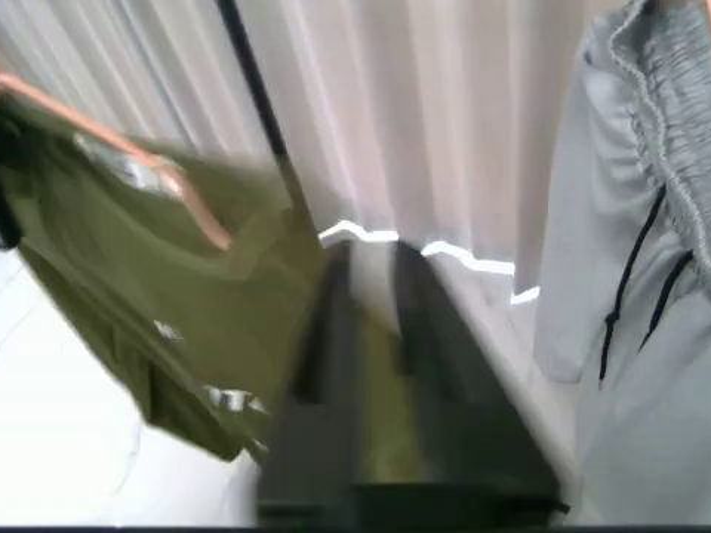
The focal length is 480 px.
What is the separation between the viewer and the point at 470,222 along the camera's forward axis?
1.43 m

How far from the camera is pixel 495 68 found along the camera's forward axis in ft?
3.49

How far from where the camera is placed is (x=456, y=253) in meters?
1.56

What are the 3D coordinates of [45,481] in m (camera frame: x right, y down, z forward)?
(-0.886, 0.616, 1.311)

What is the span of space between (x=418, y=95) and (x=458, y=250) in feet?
1.76

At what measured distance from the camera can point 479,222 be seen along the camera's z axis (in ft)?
4.62

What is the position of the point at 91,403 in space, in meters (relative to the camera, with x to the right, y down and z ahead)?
(-0.842, 0.437, 1.475)

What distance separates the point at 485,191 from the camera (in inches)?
51.80

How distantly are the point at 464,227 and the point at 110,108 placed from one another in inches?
64.92

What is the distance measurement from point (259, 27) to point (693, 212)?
4.264 ft

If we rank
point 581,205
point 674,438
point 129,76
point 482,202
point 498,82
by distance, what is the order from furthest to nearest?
point 129,76, point 482,202, point 498,82, point 581,205, point 674,438

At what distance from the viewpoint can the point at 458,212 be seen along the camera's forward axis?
1.43 m

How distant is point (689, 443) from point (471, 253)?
1.22 meters

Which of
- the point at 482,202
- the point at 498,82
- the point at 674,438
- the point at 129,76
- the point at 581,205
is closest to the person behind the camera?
the point at 674,438

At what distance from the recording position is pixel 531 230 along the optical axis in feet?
4.22

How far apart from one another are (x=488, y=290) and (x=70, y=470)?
1325 millimetres

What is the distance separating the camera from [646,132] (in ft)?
1.15

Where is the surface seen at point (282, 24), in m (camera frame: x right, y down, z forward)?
(-0.199, -0.656, 1.285)

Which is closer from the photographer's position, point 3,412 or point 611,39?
point 611,39

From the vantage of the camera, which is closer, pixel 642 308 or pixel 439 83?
pixel 642 308

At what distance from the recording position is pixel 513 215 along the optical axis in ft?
4.34

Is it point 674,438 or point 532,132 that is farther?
point 532,132

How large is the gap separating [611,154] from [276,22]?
3.743 ft
